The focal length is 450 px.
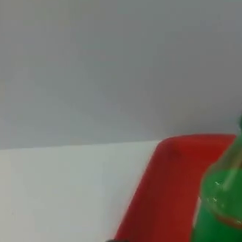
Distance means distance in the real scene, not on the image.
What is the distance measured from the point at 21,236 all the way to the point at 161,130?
0.224m

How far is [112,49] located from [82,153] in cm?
15.1

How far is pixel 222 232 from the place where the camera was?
0.313 meters

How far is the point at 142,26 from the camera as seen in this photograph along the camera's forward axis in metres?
0.493

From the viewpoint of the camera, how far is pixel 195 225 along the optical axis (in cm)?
34.2

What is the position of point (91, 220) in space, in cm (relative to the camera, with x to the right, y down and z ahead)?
(-3.3, 11.2, 50.2)

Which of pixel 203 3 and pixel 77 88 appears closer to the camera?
pixel 203 3

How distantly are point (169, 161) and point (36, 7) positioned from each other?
238 mm

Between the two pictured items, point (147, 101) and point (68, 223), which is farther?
point (147, 101)

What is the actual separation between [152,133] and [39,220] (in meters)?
0.189

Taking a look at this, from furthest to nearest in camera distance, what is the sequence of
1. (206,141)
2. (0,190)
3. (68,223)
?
(206,141) > (0,190) > (68,223)

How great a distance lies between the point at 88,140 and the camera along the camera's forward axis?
59.3 centimetres

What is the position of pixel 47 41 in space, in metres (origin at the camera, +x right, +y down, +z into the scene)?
(-0.078, -0.084, 0.493)

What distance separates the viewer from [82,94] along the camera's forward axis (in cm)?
54.5

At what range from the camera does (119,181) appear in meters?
0.550

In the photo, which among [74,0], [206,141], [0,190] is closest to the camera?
[74,0]

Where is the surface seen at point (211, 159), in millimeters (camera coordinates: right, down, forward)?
(115, 48, 569)

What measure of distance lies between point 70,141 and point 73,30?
16.0cm

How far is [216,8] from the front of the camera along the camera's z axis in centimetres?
48.9

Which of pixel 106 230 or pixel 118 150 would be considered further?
pixel 118 150

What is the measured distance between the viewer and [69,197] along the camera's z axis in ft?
1.736

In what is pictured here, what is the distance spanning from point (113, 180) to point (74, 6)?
209 millimetres

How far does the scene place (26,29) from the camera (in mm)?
481
